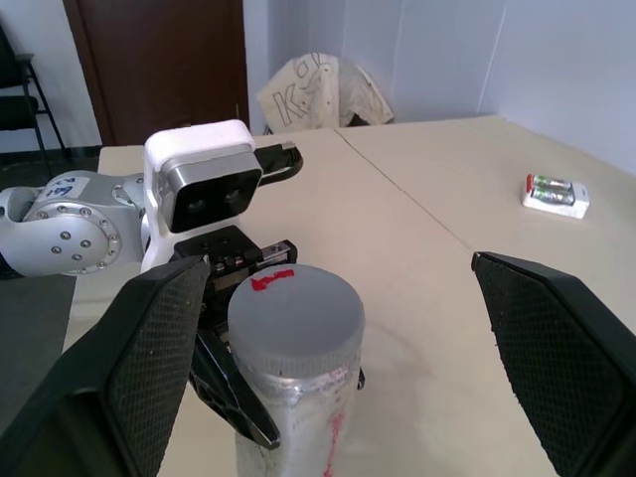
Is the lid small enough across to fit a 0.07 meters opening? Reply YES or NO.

YES

